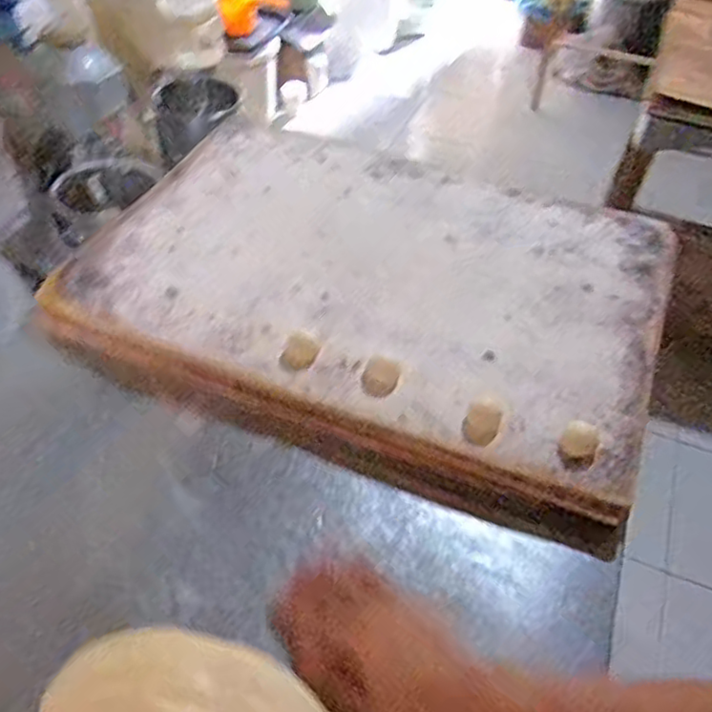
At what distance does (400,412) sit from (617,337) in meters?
0.248

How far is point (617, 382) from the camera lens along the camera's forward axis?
63.7 centimetres

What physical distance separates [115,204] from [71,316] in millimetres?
1285

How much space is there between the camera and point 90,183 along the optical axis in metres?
1.818

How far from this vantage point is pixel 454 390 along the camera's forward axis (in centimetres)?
61.4

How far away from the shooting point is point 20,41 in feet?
5.124

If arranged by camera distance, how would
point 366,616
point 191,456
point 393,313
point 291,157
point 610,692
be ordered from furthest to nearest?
point 291,157 → point 393,313 → point 191,456 → point 366,616 → point 610,692

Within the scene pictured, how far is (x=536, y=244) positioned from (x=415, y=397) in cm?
25.8

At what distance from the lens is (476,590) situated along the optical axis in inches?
20.81

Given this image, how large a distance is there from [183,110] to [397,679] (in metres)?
1.818

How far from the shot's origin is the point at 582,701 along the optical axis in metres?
0.444

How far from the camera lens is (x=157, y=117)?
1923mm

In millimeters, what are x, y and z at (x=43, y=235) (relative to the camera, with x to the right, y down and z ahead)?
(-878, -339, 1884)

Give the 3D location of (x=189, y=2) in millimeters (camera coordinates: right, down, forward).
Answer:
(-486, -1032, 1959)

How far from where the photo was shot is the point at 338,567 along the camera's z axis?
0.537m

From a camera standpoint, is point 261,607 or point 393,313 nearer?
point 261,607

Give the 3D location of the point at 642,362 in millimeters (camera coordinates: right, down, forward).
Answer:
(281, 6, 657)

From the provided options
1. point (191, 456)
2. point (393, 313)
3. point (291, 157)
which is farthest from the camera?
point (291, 157)

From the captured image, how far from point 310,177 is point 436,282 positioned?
24.4cm

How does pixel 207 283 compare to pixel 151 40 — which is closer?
pixel 207 283

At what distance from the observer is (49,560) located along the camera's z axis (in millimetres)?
550

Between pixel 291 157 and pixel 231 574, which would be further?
pixel 291 157

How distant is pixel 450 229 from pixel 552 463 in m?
0.320
